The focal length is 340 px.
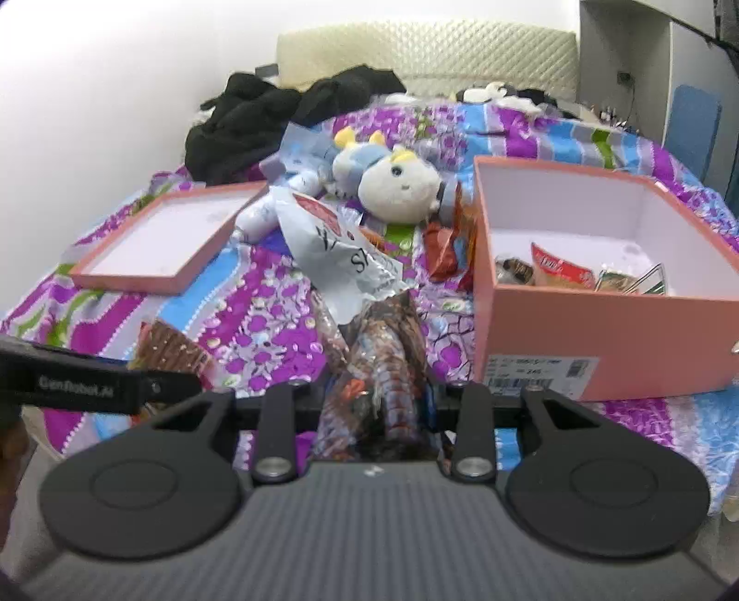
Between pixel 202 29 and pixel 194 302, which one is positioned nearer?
pixel 194 302

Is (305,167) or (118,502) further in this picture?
(305,167)

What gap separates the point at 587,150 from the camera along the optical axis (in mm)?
670

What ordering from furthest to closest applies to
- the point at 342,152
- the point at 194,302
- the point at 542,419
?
the point at 342,152 > the point at 194,302 > the point at 542,419

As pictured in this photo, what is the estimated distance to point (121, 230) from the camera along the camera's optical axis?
1.975 ft

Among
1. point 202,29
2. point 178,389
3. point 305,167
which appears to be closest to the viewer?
point 178,389

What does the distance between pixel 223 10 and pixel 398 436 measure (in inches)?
103.98

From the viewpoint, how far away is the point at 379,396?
3.74 inches

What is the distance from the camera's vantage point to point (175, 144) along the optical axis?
158.6 centimetres

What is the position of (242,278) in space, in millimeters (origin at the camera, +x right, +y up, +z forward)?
(-187, 12, 458)

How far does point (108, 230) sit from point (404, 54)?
70.06 inches

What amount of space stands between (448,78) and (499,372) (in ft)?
6.438

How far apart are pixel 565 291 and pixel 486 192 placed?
33.7 cm

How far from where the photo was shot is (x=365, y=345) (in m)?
0.115

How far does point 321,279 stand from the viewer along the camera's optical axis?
0.462 feet

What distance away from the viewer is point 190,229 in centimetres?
60.6

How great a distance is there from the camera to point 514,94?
4.399 ft

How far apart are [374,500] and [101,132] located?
5.674ft

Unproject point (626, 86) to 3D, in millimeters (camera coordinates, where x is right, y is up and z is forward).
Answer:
(1583, 1261, 1438)

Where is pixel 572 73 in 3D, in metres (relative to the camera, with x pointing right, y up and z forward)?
(1.179, 1.271, 1.504)

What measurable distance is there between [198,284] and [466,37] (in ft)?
6.419

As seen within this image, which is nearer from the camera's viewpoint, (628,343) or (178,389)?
(178,389)

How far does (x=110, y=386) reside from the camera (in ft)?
0.346
